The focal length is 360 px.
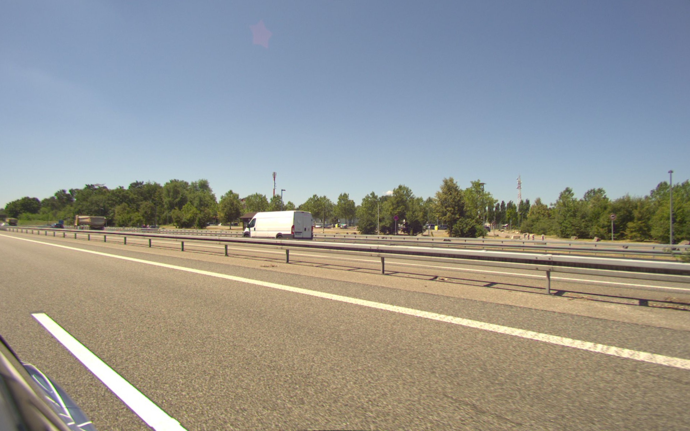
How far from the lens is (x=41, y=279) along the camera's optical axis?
30.0 feet

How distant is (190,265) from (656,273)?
11.6 meters

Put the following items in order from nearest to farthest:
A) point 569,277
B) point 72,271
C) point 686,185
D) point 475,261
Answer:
1. point 475,261
2. point 569,277
3. point 72,271
4. point 686,185

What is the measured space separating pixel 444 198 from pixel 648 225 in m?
20.4

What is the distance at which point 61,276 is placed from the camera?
9657mm

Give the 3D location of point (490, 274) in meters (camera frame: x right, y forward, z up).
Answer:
(4.07, 9.72, -1.58)

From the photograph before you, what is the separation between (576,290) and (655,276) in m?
1.74

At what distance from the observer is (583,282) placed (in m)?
8.50

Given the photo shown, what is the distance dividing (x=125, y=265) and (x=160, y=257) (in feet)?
6.74

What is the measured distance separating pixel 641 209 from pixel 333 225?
33.5 m

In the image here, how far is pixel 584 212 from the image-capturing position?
43029 millimetres

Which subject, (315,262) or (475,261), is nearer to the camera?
(475,261)

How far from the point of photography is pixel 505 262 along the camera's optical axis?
23.8ft

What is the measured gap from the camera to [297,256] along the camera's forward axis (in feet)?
51.1

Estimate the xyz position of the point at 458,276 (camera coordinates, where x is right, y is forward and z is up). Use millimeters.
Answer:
(3119, 9459, -1581)

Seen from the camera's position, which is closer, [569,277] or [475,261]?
[475,261]

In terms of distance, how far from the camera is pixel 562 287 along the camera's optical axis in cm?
772

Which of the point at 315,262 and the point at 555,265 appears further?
the point at 315,262

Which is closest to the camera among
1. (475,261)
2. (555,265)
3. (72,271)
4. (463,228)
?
(555,265)

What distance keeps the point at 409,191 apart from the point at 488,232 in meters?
36.1

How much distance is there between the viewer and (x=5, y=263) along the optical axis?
1314cm

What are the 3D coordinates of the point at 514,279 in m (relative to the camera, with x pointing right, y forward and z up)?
(4.23, 8.68, -1.55)

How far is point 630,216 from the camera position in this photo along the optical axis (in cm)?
3803
